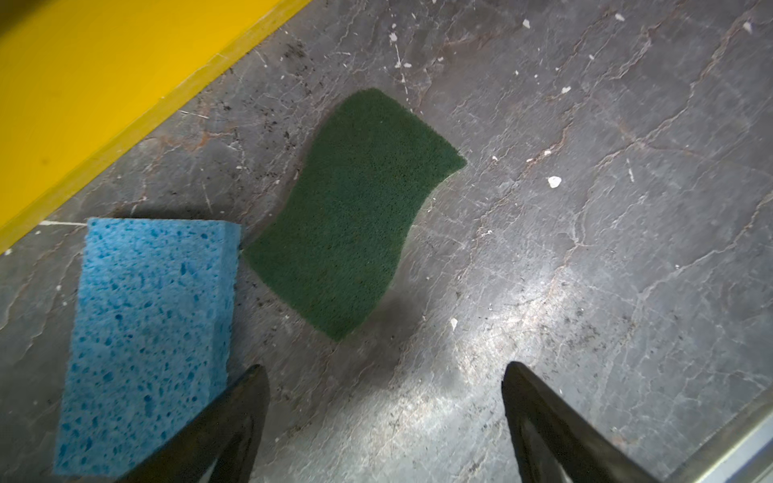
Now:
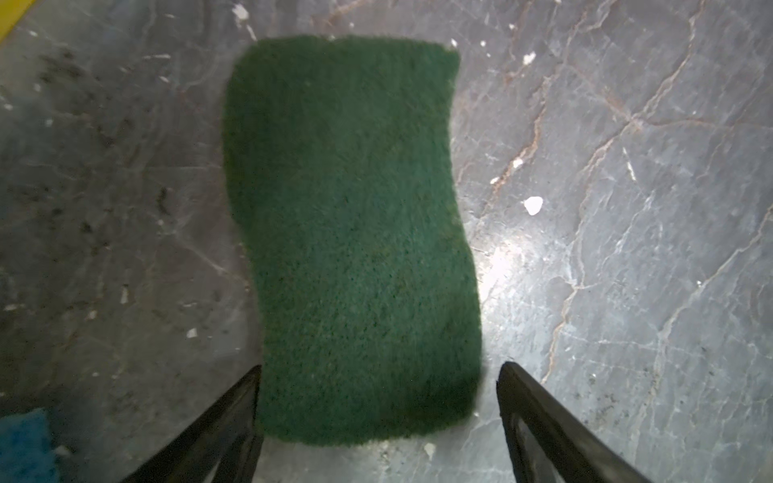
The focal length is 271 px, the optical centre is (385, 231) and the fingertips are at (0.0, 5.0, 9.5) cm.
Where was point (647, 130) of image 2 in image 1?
[647, 150]
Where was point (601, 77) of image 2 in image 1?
[616, 110]
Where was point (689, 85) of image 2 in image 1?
[685, 127]
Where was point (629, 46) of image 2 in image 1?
[641, 94]
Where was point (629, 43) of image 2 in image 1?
[640, 92]
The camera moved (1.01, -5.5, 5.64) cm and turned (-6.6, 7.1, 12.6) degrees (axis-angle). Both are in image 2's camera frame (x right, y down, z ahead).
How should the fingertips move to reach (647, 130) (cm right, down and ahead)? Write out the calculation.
In image 1: (647, 150)
Lens distortion: small
Corrected for the turn = (647, 150) rotated by (6.6, -7.1, -12.6) degrees = (575, 75)
Shift in x = 575 - 647 = -72 px
Pixels from centre = 575 - 385 = 190 px
Depth = (focal length × move right - pixels from centre × move ahead) / shift = (271 × 1.01 - 190 × 5.64) / (-72) = (273.71 - 1071.6) / (-72) = -797.89 / (-72) = 11.1 cm
Right of the camera ≈ 10.8 cm
Down from the camera ≈ -3.9 cm
From the fingertips = (right, down, depth) - fingertips = (10.8, -3.9, 11.1) - (0.0, 5.0, 9.5) = (10.8, -8.9, 1.6) cm
Is that point where the fingertips would close? no
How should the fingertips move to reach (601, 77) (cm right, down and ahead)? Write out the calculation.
In image 1: (616, 110)
Lens distortion: small
Corrected for the turn = (616, 110) rotated by (6.6, -7.1, -12.6) degrees = (543, 39)
Shift in x = 543 - 601 = -58 px
Pixels from centre = 543 - 385 = 158 px
Depth = (focal length × move right - pixels from centre × move ahead) / shift = (271 × 1.01 - 158 × 5.64) / (-58) = (273.71 - 891.12) / (-58) = -617.41 / (-58) = 10.6 cm
Right of the camera ≈ 8.5 cm
Down from the camera ≈ -5.6 cm
From the fingertips = (right, down, depth) - fingertips = (8.5, -5.6, 10.6) - (0.0, 5.0, 9.5) = (8.5, -10.6, 1.1) cm
Is that point where the fingertips would close? no
